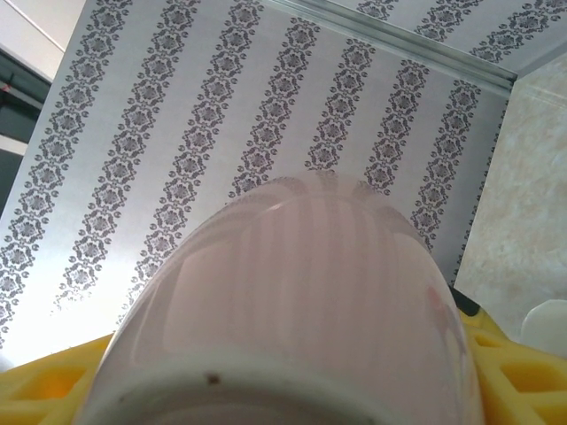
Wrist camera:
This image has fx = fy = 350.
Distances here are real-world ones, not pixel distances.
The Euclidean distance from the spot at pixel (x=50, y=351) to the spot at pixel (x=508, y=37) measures 1.133 m.
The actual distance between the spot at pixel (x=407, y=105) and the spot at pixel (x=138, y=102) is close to 0.597 m.
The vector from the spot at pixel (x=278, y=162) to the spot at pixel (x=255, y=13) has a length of 0.337 m.
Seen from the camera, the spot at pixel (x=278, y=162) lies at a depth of 0.766 m.
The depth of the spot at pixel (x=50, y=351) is 0.720 m.
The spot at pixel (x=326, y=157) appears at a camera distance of 0.775 m.
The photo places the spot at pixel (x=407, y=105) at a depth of 0.791 m.
